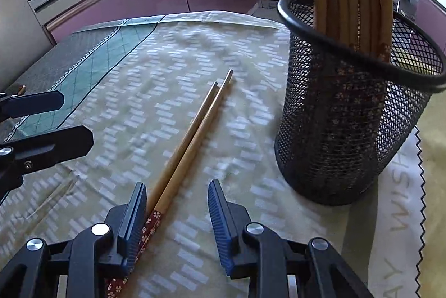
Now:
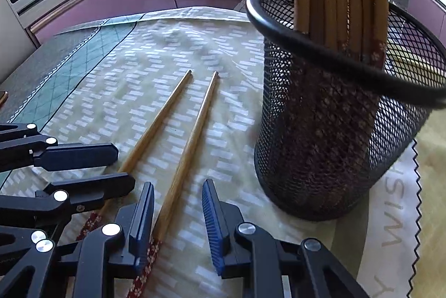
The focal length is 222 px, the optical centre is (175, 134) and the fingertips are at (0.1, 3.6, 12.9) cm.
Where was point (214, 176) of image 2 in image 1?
[238, 164]
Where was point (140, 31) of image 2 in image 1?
[161, 32]
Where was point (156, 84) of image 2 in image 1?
[180, 81]
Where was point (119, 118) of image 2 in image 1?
[145, 111]
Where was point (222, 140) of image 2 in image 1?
[245, 132]
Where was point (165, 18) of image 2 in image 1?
[185, 21]
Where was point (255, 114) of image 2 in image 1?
[274, 110]
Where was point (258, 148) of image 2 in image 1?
[279, 139]
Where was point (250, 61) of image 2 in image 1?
[267, 63]
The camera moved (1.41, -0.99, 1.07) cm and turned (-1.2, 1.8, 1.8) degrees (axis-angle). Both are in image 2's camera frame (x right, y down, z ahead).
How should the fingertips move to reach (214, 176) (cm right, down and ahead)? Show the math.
Match in image 1: (238, 164)
Lens distortion: small
With the camera's turn undone = (238, 164) rotated by (1.2, -1.8, -1.8) degrees = (231, 157)
Disparity in y = 157 - 176 = -19 px
Pixels from centre = 157 - 134 = 23 px
Depth = (focal length × move down - pixels from centre × move ahead) / disparity = (222 × (-0.99) - 23 × 1.07) / (-19) = (-219.78 - 24.61) / (-19) = -244.39 / (-19) = 12.9 cm
Right of the camera = (x - centre x) × depth / focal length = (214 - 175) × 12.9 / 222 = 2.3 cm
Down from the camera = (y - centre y) × depth / focal length = (176 - 134) × 12.9 / 222 = 2.4 cm
Offset = (right, down, depth) - fingertips = (2.3, 2.4, 12.9) - (0.1, 3.6, 12.9) = (2.2, -1.2, 0.0) cm
Between the fingers? maybe
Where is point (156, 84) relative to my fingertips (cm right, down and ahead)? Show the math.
Match in image 1: (180, 81)
Lens distortion: small
With the camera's turn undone = (180, 81) rotated by (1.2, -1.8, -1.8) degrees = (171, 76)
Disparity in x = 171 - 156 = 15 px
Pixels from centre = 171 - 175 = -4 px
Depth = (focal length × move right - pixels from centre × move ahead) / disparity = (222 × 1.41 - (-4) × 1.07) / 15 = (313.02 - (-4.28)) / 15 = 317.3 / 15 = 21.2 cm
Right of the camera = (x - centre x) × depth / focal length = (156 - 175) × 21.2 / 222 = -1.8 cm
Down from the camera = (y - centre y) × depth / focal length = (84 - 134) × 21.2 / 222 = -4.8 cm
Offset = (right, down, depth) - fingertips = (-1.8, -4.8, 21.2) - (0.1, 3.6, 12.9) = (-1.9, -8.4, 8.3) cm
Between the fingers? no
